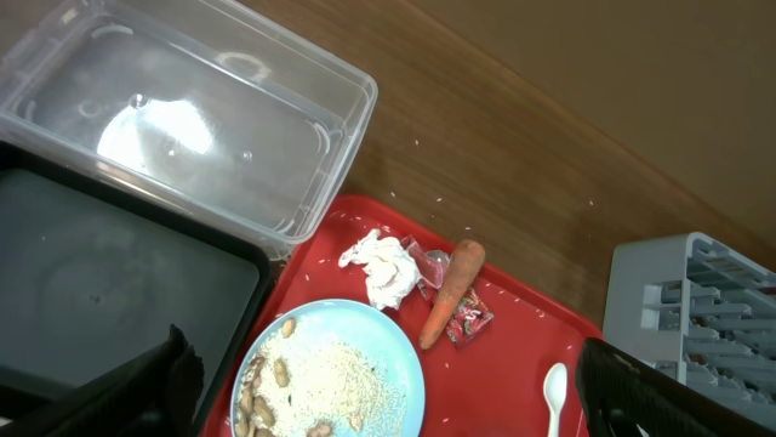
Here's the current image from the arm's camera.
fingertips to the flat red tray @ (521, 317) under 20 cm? no
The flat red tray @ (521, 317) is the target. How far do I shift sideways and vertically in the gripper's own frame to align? right: 16.3 cm, then down: 24.8 cm
